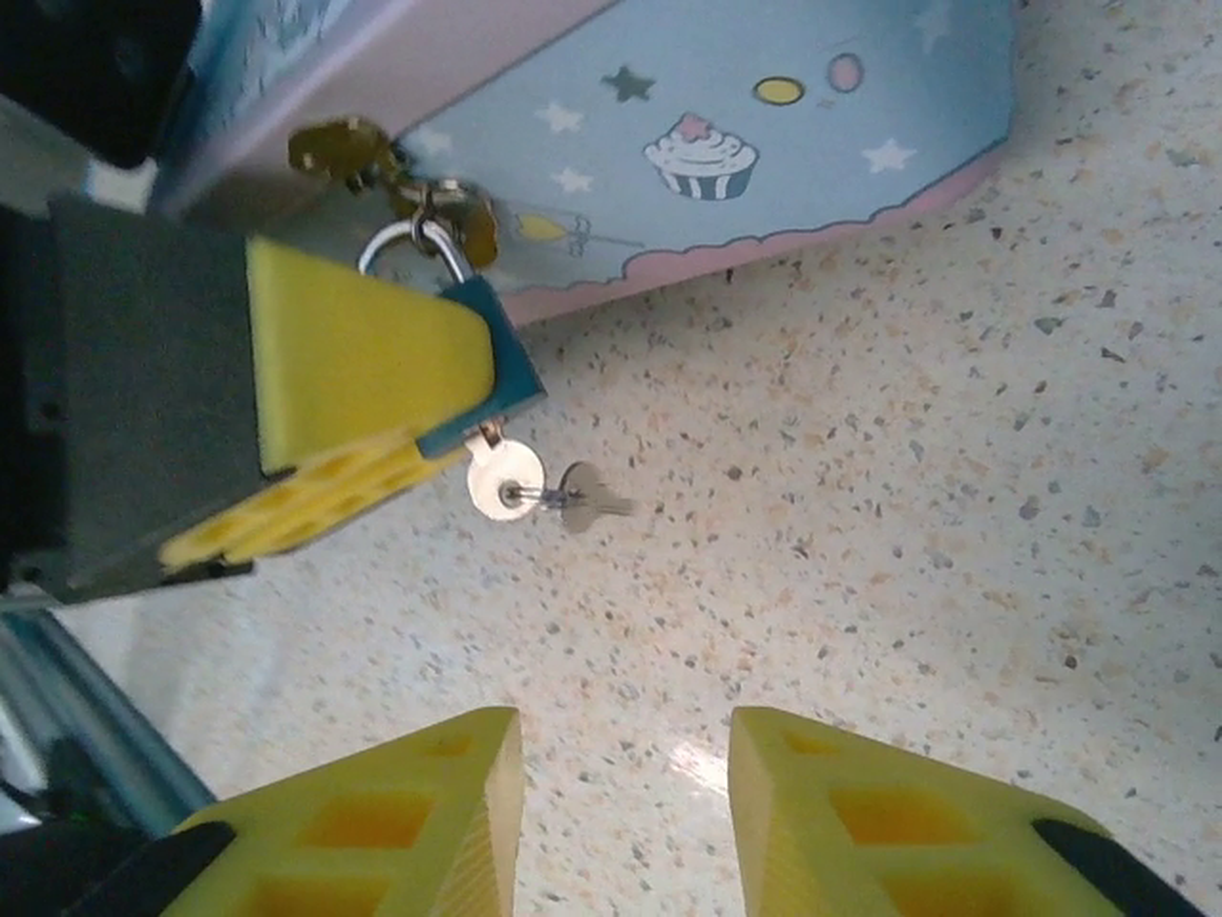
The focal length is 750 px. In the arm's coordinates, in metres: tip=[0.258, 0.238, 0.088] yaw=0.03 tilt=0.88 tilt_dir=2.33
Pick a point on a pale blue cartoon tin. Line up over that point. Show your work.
Pale blue cartoon tin: at (764, 132)
Spot straight below the gripper: (865, 677)
Gap right in the image ≈ 0.016 m, after correcting for the viewing angle (in raw pixels, the point is left of the landing spot)
Gap up in the image ≈ 0.085 m
Image right, in the arm's axes = (cos(yaw), sin(yaw)) = (cos(0.03), sin(0.03)) = (1.000, 0.030)
Image up, in the arm's axes = (-sin(yaw), cos(yaw)) = (-0.030, 1.000)
Move = gap right × image right + gap up × image up = 0.016 × (1.000, 0.030) + 0.085 × (-0.030, 1.000) = (0.013, 0.085) m
New position = tip + move = (0.258, 0.238) + (0.013, 0.085) = (0.271, 0.323) m
Distance to move = √(0.013² + 0.085²) = 0.086 m
Lined up already (within 0.02 m)? 0.086 ≥ 0.02, so no
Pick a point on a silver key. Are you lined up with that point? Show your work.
Silver key: at (503, 478)
Spot straight below the gripper: (865, 677)
Gap right in the image ≈ -0.037 m
Gap up in the image ≈ 0.038 m
Image right, in the arm's axes = (cos(yaw), sin(yaw)) = (cos(0.03), sin(0.03)) = (1.000, 0.030)
Image up, in the arm's axes = (-sin(yaw), cos(yaw)) = (-0.030, 1.000)
Move = gap right × image right + gap up × image up = -0.037 × (1.000, 0.030) + 0.038 × (-0.030, 1.000) = (-0.038, 0.037) m
New position = tip + move = (0.258, 0.238) + (-0.038, 0.037) = (0.220, 0.275) m
Distance to move = √((-0.038)² + 0.037²) = 0.053 m
Lined up (within 0.02 m)? 0.053 ≥ 0.02, so no
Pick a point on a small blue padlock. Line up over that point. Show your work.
Small blue padlock: at (505, 367)
Spot straight below the gripper: (865, 677)
Gap right in the image ≈ -0.032 m
Gap up in the image ≈ 0.057 m
Image right, in the arm's axes = (cos(yaw), sin(yaw)) = (cos(0.03), sin(0.03)) = (1.000, 0.030)
Image up, in the arm's axes = (-sin(yaw), cos(yaw)) = (-0.030, 1.000)
Move = gap right × image right + gap up × image up = -0.032 × (1.000, 0.030) + 0.057 × (-0.030, 1.000) = (-0.034, 0.056) m
New position = tip + move = (0.258, 0.238) + (-0.034, 0.056) = (0.224, 0.294) m
Distance to move = √((-0.034)² + 0.056²) = 0.066 m
Lined up already (within 0.02 m)? 0.066 ≥ 0.02, so no
